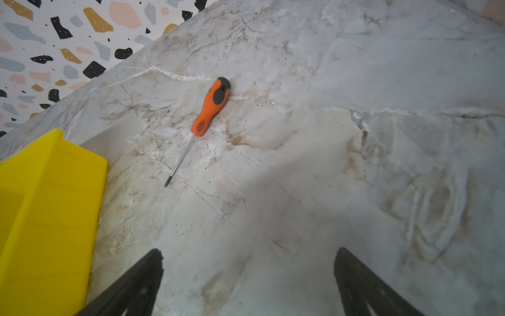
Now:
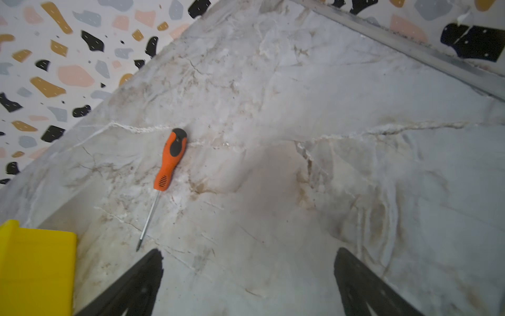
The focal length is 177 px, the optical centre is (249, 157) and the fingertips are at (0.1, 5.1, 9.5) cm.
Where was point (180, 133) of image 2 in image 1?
[225, 83]
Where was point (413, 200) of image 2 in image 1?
[488, 190]
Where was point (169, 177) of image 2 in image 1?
[207, 124]
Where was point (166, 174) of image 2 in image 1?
[205, 120]
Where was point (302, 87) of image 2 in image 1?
[367, 56]
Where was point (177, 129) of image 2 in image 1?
[222, 78]
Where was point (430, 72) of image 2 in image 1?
out of view
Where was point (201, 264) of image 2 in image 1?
[229, 209]
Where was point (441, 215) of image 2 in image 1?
out of view
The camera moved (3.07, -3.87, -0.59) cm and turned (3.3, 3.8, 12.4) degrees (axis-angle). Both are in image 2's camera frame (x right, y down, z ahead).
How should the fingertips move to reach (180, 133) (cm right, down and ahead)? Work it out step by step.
In image 1: (225, 83)
Lens distortion: small, but non-square pixels can throw off triangulation
Estimated depth ≈ 25.2 cm
Right of the camera ≈ -9.7 cm
Down from the camera ≈ -3.1 cm
From the fingertips = (right, down, depth) − fingertips = (-9.7, -3.1, 25.2) − (0.1, 5.1, 9.5) = (-9.8, -8.2, 15.7) cm
If I closed now, would that point be between the fingertips? no
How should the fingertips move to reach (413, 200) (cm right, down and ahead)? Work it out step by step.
In image 1: (488, 190)
Lens distortion: small
Corrected for the turn = (488, 190) rotated by (-3.3, -3.8, -12.4) degrees = (461, 150)
Shift in y = 150 − 200 = -50 px
Pixels from centre = 150 − 157 = -7 px
Depth = (focal length × move down − pixels from centre × move ahead) / shift = (177 × (-3.87) − (-7) × (-0.59)) / (-50) = (-684.99 − 4.13) / (-50) = -689.12 / (-50) = 13.8 cm
Right of the camera ≈ 12.9 cm
Down from the camera ≈ 3.1 cm
From the fingertips = (right, down, depth) − fingertips = (12.9, 3.1, 13.8) − (0.1, 5.1, 9.5) = (12.8, -2.0, 4.3) cm
If I closed now, would that point be between the fingertips? no
